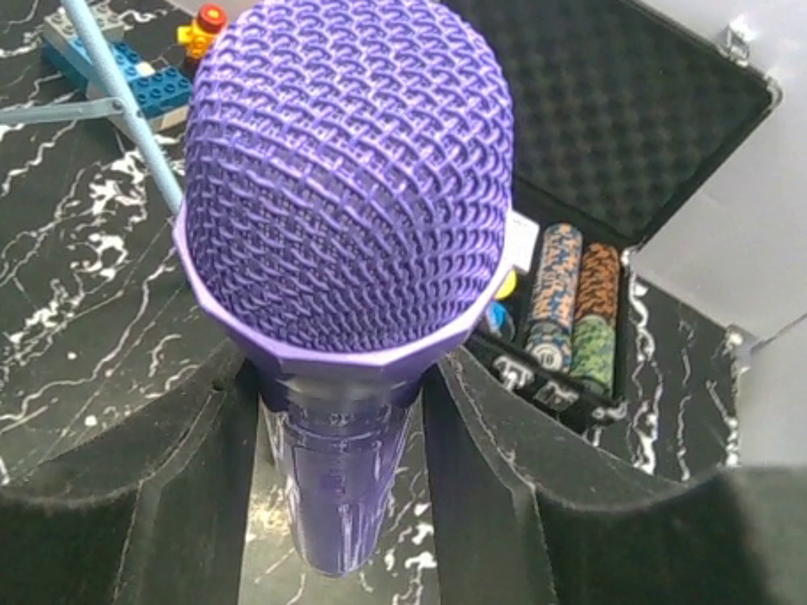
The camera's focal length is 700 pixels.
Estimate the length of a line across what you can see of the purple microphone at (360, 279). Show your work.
Actual size ≈ 4.2 cm
Opposite edges: (188, 274), (500, 284)
Size in pixels = sqrt((500 - 188)^2 + (284 - 274)^2) = 312 px
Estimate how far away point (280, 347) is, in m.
0.089
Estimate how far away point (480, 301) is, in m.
0.093
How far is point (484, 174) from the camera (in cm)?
8.1
